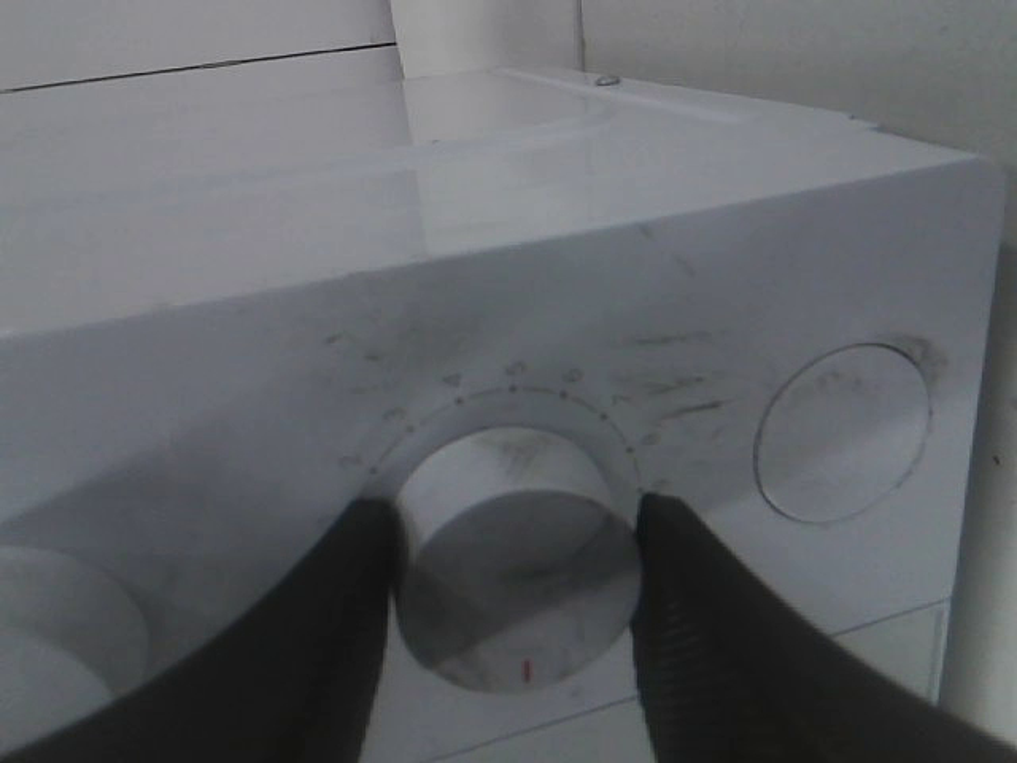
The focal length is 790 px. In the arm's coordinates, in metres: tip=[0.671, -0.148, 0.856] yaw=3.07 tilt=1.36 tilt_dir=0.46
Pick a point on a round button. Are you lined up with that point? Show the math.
Round button: at (846, 428)
Spot straight below the gripper: (510, 556)
Offset right in the image ≈ -0.012 m (as if seen from straight overhead; perspective puts the point's pixel right of the landing spot)
Offset up in the image ≈ -0.005 m (as if seen from straight overhead; perspective puts the point's pixel above the landing spot)
Image right, in the arm's axes = (cos(yaw), sin(yaw)) = (cos(3.07), sin(3.07)) = (-0.997, 0.072)
Image up, in the arm's axes = (-sin(yaw), cos(yaw)) = (-0.072, -0.997)
Move = offset right × image right + offset up × image up = -0.012 × (-0.997, 0.072) + (-0.005) × (-0.072, -0.997) = (0.012, 0.004) m
Goal = tip + move = (0.671, -0.148) + (0.012, 0.004) = (0.683, -0.144) m
Distance to move = √(0.012² + 0.004²) = 0.013 m
Lined up (within 0.02 m)? 0.013 < 0.02, so yes
